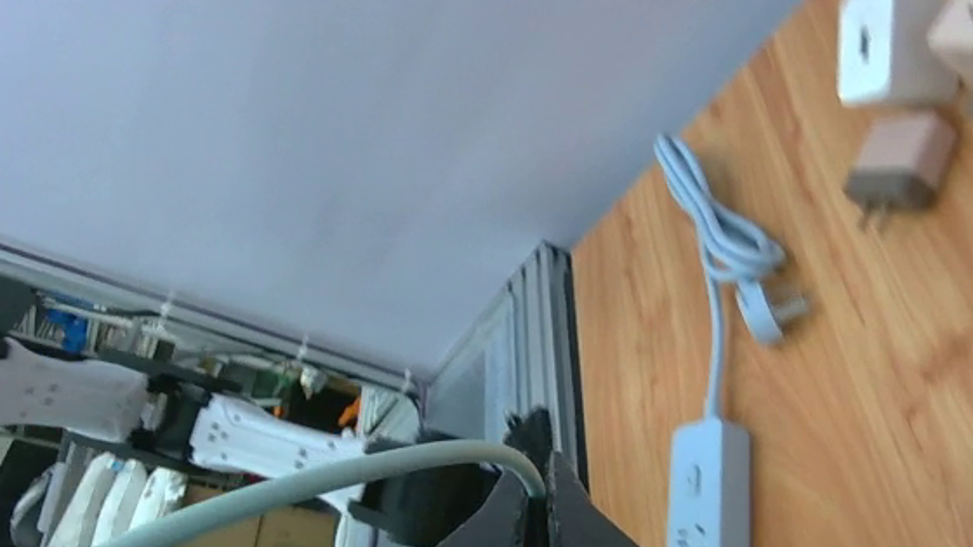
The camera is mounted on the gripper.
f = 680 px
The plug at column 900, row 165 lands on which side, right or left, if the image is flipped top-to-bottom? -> right
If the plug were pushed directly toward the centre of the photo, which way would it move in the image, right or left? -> left
